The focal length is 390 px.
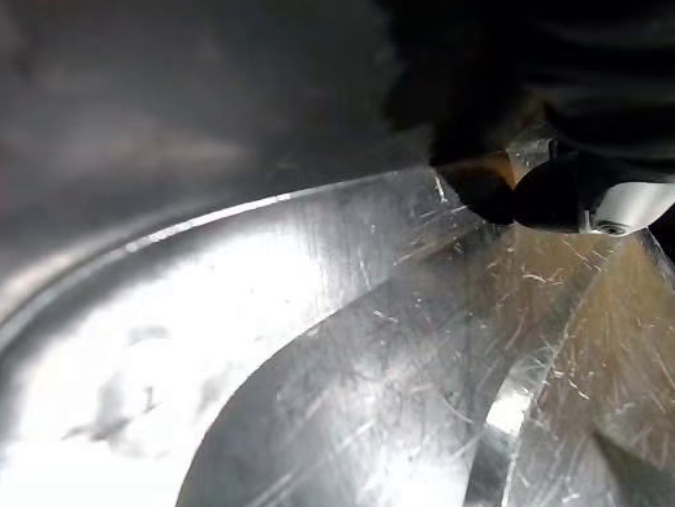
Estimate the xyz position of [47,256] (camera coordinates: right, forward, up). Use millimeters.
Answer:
(-62, 89, -1)

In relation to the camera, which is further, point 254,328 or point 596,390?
point 596,390

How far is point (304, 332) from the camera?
7.6 cm

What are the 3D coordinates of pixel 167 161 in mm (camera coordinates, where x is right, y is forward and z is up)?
(-40, 96, 22)

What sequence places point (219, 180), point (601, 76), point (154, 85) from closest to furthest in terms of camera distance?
point (601, 76) → point (154, 85) → point (219, 180)

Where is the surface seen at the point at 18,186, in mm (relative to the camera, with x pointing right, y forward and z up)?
(-63, 83, 13)

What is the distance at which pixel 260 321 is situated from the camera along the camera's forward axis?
7.9 cm

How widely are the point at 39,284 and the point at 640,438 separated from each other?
153 millimetres

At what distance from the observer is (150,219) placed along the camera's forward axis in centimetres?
10.1

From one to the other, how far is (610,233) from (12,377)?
13.6cm

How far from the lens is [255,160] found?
0.105 metres

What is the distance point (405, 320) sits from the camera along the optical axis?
0.085 meters

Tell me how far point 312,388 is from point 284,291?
2.7 centimetres

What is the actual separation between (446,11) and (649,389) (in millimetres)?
124

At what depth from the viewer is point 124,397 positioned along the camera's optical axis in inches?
2.54

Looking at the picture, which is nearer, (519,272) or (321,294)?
(321,294)

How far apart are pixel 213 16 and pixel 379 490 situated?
0.087 m

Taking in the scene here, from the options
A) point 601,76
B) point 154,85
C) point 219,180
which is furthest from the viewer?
point 219,180

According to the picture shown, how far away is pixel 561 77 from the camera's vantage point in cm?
6.6

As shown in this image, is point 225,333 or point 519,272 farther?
point 519,272

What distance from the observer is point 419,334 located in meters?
0.082

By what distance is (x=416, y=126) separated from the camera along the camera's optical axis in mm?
112
